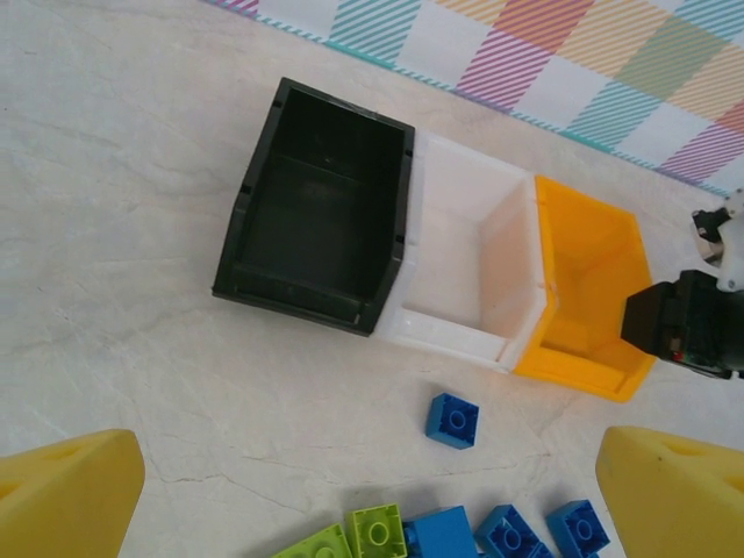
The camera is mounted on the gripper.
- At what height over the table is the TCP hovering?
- 0.24 m.
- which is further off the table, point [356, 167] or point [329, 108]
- Point [329, 108].
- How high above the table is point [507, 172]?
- 0.07 m.
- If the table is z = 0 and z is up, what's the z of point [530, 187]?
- 0.07 m.
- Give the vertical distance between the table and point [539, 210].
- 0.08 m.
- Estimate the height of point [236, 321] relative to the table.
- 0.00 m.
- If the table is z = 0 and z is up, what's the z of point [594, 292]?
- 0.02 m.
